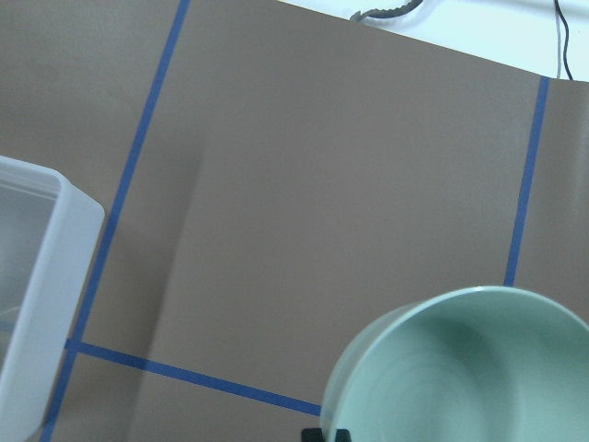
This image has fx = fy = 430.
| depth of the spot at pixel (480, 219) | 17.5 inches. |
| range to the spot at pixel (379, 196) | 17.5 inches. |
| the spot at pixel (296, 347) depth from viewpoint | 16.5 inches. |
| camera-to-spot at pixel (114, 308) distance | 16.4 inches. |
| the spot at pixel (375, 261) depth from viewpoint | 17.1 inches. |
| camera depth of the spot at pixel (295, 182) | 17.4 inches. |
